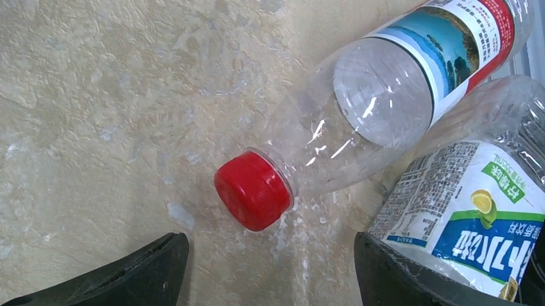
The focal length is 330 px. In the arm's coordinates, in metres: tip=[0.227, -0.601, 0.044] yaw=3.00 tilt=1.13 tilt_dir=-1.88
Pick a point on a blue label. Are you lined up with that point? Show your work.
Blue label: at (493, 249)
Spot straight below the gripper: (255, 243)
Gap right in the image ≈ 0.092 m
Gap up in the image ≈ -0.005 m
Image right, in the arm's axes = (cos(yaw), sin(yaw)) = (cos(3.00), sin(3.00)) = (-0.990, 0.141)
Image up, in the arm's axes = (-sin(yaw), cos(yaw)) = (-0.141, -0.990)
Move = gap right × image right + gap up × image up = 0.092 × (-0.990, 0.141) + (-0.005) × (-0.141, -0.990) = (-0.090, 0.018) m
New position = tip + move = (0.227, -0.601) + (-0.090, 0.018) = (0.137, -0.583) m
Distance to move = √((-0.090)² + 0.018²) = 0.092 m
Lined up (within 0.02 m)? 0.092 ≥ 0.02, so no
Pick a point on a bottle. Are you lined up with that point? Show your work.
Bottle: at (363, 106)
Spot straight below the gripper: (255, 243)
Gap right in the image ≈ 0.032 m
Gap up in the image ≈ 0.055 m
Image right, in the arm's axes = (cos(yaw), sin(yaw)) = (cos(3.00), sin(3.00)) = (-0.990, 0.141)
Image up, in the arm's axes = (-sin(yaw), cos(yaw)) = (-0.141, -0.990)
Move = gap right × image right + gap up × image up = 0.032 × (-0.990, 0.141) + 0.055 × (-0.141, -0.990) = (-0.039, -0.050) m
New position = tip + move = (0.227, -0.601) + (-0.039, -0.050) = (0.188, -0.651) m
Distance to move = √((-0.039)² + (-0.050)²) = 0.063 m
Lined up (within 0.02 m)? 0.063 ≥ 0.02, so no
